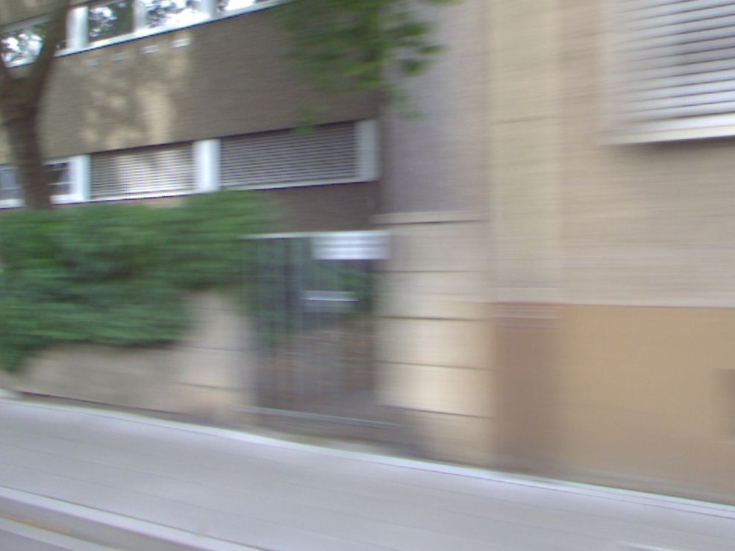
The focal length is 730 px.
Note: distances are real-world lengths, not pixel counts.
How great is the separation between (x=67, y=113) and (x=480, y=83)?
16700mm

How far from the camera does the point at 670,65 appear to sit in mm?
4424

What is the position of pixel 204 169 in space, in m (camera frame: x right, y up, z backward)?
(-3.81, 2.36, -16.77)

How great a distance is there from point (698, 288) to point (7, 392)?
6.33 m

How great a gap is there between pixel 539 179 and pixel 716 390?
5.05 feet

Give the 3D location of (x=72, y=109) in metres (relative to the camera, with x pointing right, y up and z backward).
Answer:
(-7.81, 4.23, -18.73)

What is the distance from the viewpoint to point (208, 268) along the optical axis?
570 centimetres

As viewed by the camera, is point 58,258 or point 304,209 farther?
point 304,209

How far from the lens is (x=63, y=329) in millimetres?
6575

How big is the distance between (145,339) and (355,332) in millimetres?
5310

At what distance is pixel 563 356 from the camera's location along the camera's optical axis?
465cm

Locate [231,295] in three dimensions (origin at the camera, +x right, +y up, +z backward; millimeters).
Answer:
(-1098, -155, -5834)

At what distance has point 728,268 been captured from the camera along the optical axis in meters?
4.22

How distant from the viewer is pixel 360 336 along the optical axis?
10631 mm

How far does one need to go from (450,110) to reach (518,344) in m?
13.5

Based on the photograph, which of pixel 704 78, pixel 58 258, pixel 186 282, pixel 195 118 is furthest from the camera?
pixel 195 118

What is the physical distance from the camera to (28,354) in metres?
6.98

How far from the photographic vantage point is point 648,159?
4396mm

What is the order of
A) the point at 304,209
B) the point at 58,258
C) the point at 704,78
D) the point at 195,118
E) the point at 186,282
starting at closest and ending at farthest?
1. the point at 704,78
2. the point at 186,282
3. the point at 58,258
4. the point at 304,209
5. the point at 195,118

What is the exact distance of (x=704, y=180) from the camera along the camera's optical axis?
4.26 m

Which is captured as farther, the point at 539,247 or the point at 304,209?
the point at 304,209

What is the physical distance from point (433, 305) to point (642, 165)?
1.53 m

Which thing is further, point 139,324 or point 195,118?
point 195,118
